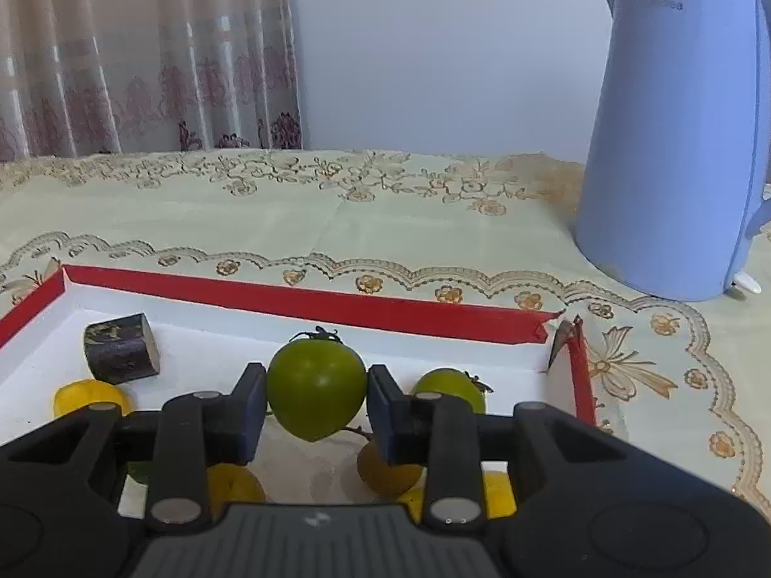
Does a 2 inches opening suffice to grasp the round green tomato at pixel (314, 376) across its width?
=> Yes.
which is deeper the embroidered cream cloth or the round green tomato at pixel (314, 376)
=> That's the embroidered cream cloth.
